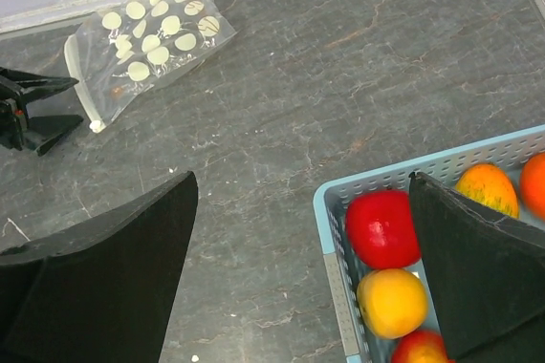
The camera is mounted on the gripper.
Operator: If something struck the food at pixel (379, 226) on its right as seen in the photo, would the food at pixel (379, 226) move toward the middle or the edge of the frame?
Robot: The middle
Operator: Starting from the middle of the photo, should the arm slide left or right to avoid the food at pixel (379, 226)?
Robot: Left
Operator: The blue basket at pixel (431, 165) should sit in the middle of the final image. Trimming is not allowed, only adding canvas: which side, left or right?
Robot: Right
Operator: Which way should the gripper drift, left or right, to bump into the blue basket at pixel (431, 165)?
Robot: Right
